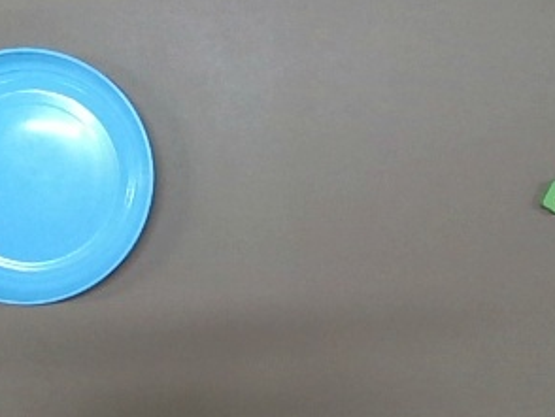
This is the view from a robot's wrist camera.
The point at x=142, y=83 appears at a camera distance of 57.5 cm.
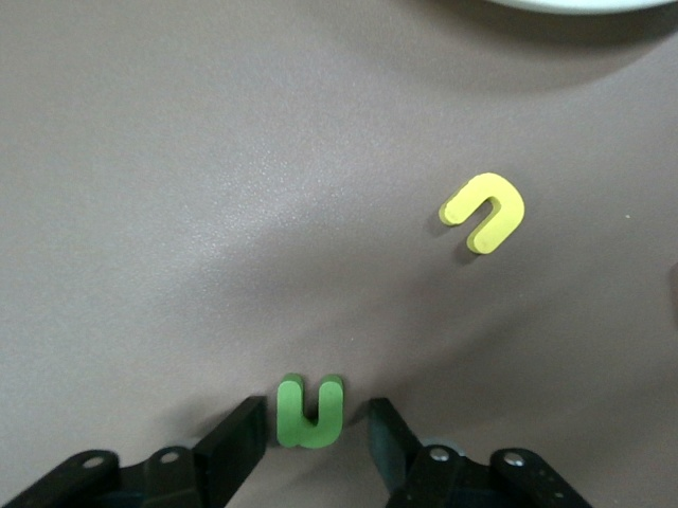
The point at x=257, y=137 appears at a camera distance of 14.6 cm.
